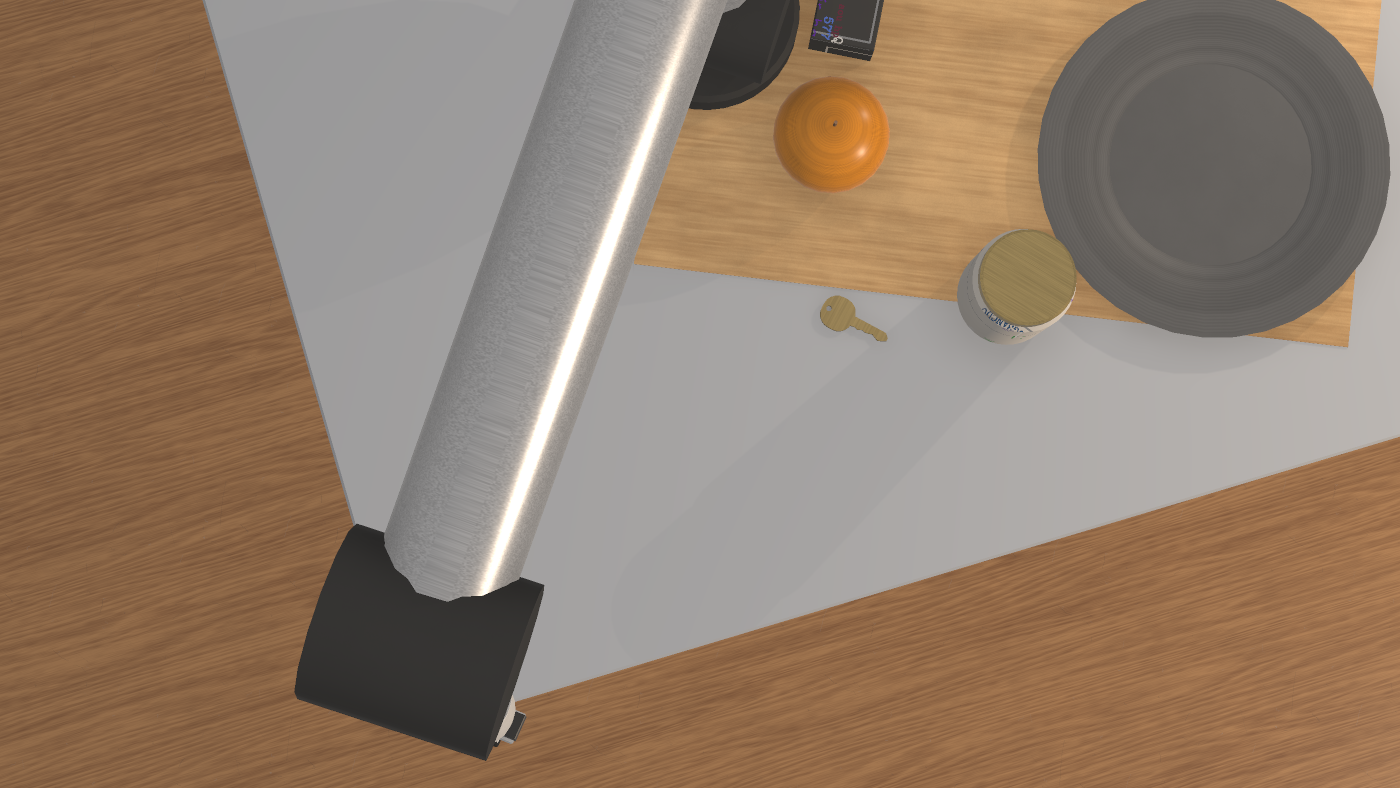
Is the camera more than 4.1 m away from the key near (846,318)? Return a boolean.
False
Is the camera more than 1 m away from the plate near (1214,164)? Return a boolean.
True
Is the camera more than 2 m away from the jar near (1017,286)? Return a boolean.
False
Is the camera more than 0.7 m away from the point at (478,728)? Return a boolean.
True
